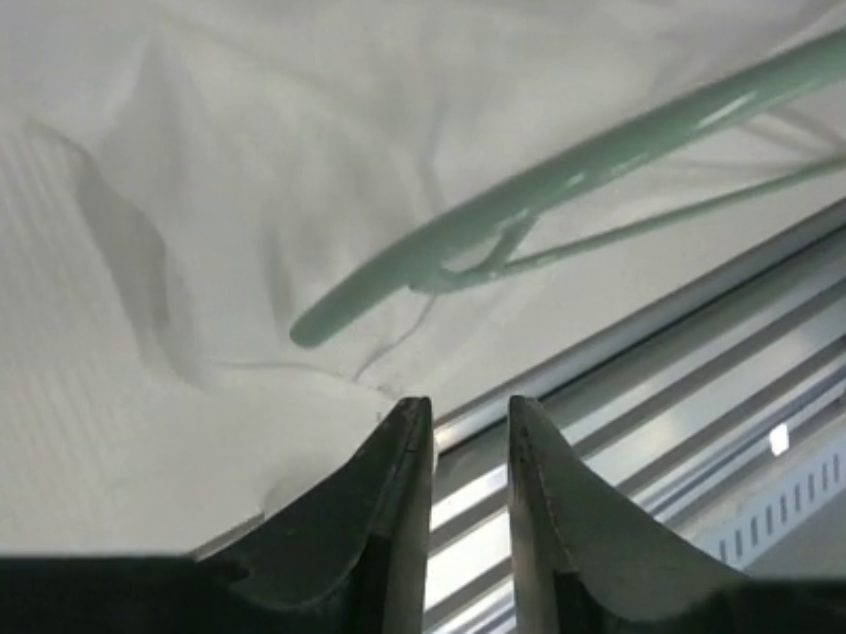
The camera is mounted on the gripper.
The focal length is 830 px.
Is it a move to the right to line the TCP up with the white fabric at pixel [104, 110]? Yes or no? No.
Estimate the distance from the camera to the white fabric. 20.3 cm.
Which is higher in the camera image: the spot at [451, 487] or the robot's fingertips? The robot's fingertips.
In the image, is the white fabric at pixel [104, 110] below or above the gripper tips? Above.
